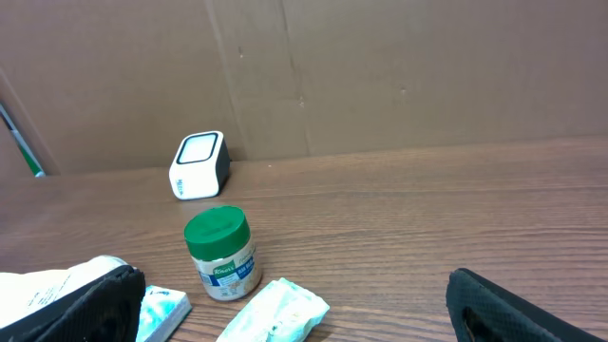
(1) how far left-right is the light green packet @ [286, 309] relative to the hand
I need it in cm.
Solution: left: 1.4 cm
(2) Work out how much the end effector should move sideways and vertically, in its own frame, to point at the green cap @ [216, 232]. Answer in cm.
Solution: left: 8.7 cm and down: 11.5 cm
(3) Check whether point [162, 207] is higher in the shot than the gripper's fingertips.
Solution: yes
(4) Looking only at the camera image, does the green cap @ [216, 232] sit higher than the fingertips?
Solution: yes
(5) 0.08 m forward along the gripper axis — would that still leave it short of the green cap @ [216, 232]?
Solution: yes
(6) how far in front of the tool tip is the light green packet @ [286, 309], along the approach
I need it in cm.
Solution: 12.3 cm
